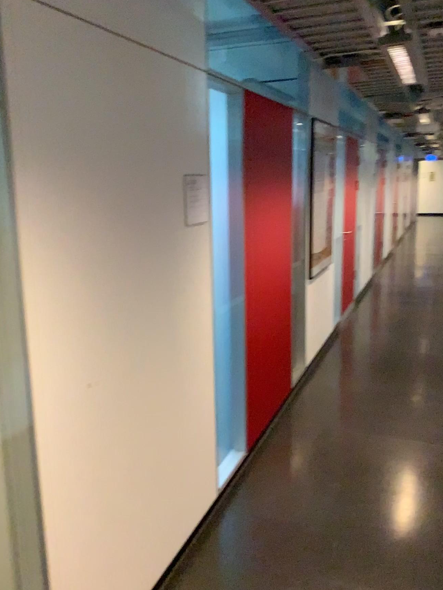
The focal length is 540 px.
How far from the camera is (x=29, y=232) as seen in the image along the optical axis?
4.64 ft

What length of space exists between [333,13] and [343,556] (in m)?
2.31

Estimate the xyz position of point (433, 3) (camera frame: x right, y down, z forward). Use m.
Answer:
(0.81, -1.12, 2.06)

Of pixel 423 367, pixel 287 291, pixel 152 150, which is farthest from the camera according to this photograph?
pixel 423 367

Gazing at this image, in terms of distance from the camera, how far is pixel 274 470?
3.19m

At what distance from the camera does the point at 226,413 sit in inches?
112

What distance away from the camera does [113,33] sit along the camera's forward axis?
1.67 m

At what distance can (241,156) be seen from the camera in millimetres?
2848

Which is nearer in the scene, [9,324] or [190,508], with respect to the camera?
[9,324]

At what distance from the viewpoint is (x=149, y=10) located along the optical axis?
1.87 meters

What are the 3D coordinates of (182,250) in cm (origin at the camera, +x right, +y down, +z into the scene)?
(-16, -19, 226)

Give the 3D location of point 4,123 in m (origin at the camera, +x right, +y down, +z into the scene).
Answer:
(-0.54, -0.43, 1.32)

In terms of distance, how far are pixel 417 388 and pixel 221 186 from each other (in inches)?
103

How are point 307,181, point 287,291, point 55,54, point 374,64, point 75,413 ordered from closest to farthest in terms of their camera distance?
point 55,54
point 75,413
point 374,64
point 287,291
point 307,181

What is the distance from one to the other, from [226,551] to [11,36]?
2223 mm

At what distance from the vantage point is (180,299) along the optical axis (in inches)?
89.0

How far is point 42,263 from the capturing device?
147 cm

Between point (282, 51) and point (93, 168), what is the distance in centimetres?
325

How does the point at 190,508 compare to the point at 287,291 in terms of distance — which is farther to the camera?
the point at 287,291

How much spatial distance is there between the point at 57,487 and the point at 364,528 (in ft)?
5.47

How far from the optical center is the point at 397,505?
2.82 m

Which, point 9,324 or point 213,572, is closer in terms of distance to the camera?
point 9,324

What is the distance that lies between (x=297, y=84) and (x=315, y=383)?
7.85 ft
